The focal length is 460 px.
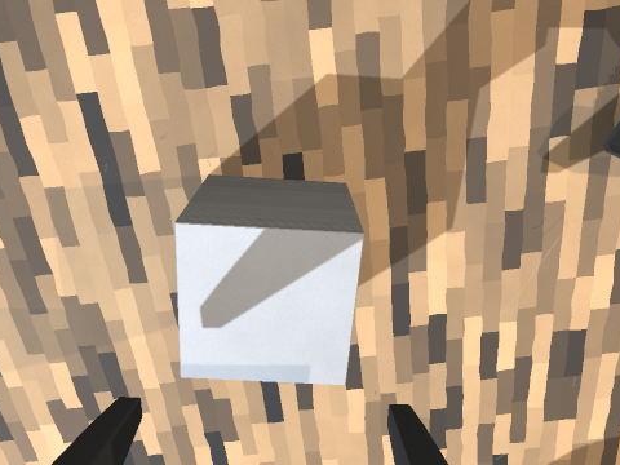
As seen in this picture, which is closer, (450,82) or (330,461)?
(450,82)

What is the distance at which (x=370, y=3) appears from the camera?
16.8 centimetres

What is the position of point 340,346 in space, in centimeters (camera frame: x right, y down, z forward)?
(1.0, 3.8, 15.5)

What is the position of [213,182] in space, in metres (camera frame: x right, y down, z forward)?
(-0.037, -0.019, 0.179)

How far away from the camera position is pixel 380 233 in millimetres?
202

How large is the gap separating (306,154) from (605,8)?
0.121 metres

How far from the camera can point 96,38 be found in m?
0.170

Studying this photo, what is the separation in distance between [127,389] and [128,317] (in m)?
0.042

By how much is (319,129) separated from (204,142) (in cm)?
4.6

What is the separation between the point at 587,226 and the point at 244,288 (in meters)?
0.153

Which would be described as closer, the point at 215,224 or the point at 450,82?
the point at 215,224

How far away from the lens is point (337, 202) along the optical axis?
16.7 cm

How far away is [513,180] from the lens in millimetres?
194

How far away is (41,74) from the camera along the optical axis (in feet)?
0.572

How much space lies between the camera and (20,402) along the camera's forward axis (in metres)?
0.231

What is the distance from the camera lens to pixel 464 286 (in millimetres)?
212

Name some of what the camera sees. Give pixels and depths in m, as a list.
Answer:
- cube [268, 280]: 0.145 m
